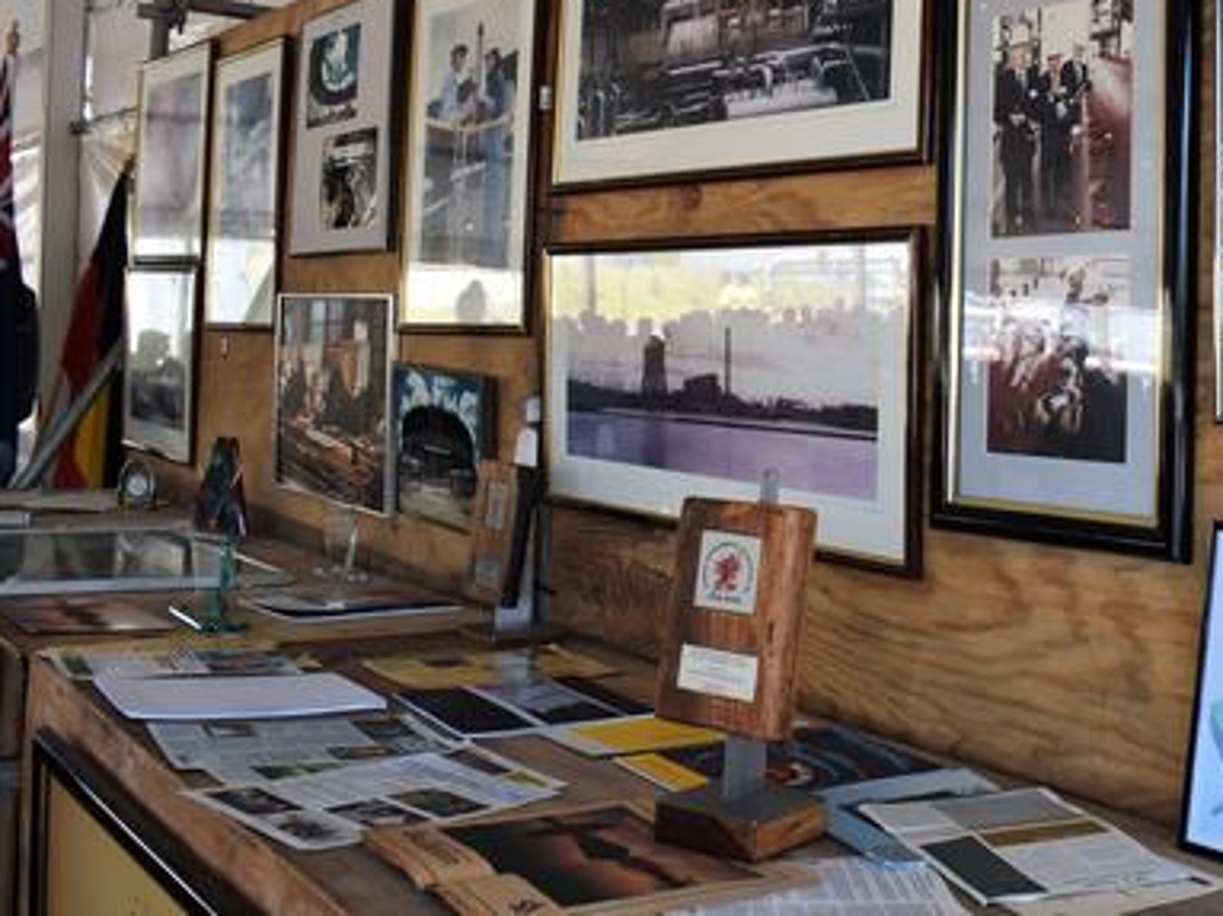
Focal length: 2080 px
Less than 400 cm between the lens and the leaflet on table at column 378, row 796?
Yep.
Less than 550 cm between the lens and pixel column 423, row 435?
Yep.
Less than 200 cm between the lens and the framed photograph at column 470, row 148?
Nope.
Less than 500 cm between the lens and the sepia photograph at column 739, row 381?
Yep.
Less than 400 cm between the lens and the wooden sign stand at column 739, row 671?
Yep.
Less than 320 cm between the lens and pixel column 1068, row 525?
Yep.
